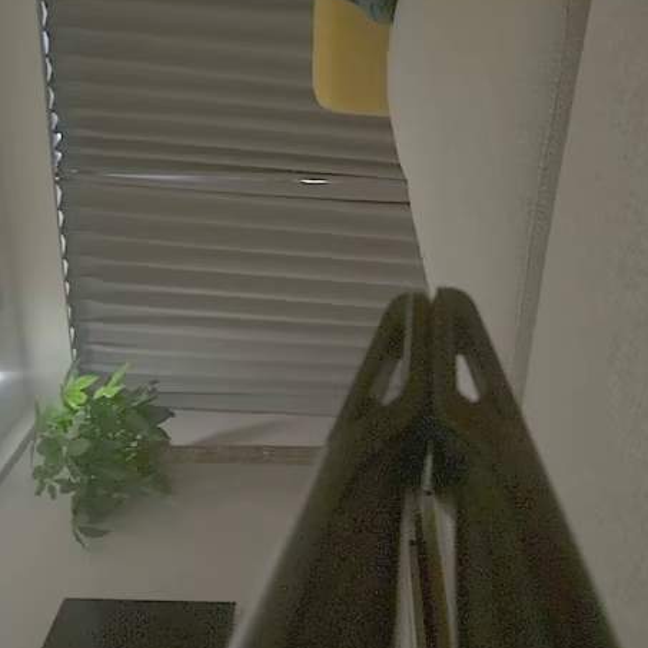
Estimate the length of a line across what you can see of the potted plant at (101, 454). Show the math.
Real span ≈ 76.7 cm
Endpoints: (98, 537), (105, 379)
Apparent span = sqrt((105 - 98)^2 + (537 - 379)^2) = 158 px
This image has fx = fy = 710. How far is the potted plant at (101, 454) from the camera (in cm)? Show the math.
Depth = focal length * real span / apparent span = 710 * 76.7 / 158 = 344.7 cm
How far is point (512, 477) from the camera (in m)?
0.070
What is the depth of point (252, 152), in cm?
381.8
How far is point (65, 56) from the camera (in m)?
3.597
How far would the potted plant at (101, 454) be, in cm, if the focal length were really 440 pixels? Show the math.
Depth = focal length * real span / apparent span = 440 * 76.7 / 158 = 213.6 cm
